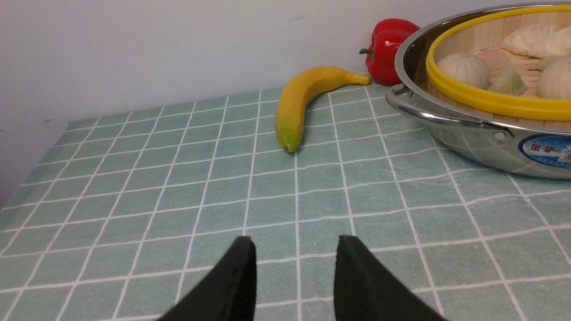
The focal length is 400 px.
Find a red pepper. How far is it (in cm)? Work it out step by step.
Position in the image: (395, 29)
Edge pixels: (375, 80), (397, 18)
Size in pixels = sqrt((397 - 375)**2 + (80 - 18)**2) = 66 px
True size ~ 7.8 cm
Distance = focal length * true size / size in pixels = 400 * 7.8 / 66 = 47.3 cm
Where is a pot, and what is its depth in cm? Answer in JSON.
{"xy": [520, 148], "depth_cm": 30.9}
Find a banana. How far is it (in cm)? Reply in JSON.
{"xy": [320, 79], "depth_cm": 50.1}
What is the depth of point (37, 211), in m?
0.41
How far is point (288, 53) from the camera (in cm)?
53.0
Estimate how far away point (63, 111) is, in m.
0.56
